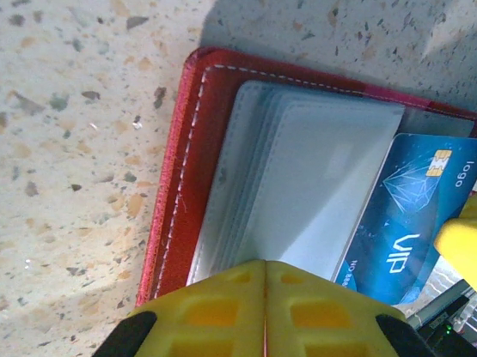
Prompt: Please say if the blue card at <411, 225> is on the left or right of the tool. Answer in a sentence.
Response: Aligning the TCP with the blue card at <411, 225> requires a shift to the right.

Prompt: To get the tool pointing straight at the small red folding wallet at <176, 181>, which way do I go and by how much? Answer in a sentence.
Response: Aiming the tool tip at the small red folding wallet at <176, 181> without moving forward requires 1.9 cm left and 3.6 cm up.

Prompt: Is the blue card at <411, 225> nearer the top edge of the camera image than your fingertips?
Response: Yes.

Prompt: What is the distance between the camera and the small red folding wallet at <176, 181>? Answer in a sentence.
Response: Seen from the camera, the small red folding wallet at <176, 181> lies at a depth of 7.0 cm.

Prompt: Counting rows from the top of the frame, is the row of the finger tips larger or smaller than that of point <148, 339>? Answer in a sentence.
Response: The row number is smaller for the finger tips.

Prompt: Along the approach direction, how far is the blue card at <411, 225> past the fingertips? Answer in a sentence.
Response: Moving straight along its axis, the tool tip reaches the level of the blue card at <411, 225> after 3.8 cm.

